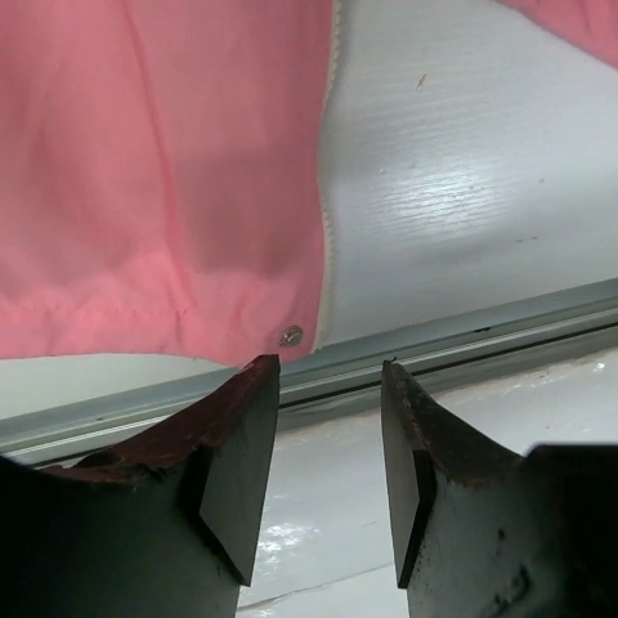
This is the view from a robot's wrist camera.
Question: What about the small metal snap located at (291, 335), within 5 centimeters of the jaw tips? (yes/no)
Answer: No

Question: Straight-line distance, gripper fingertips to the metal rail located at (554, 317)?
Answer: About 16.4 centimeters

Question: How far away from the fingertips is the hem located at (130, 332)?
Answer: About 9.2 centimeters

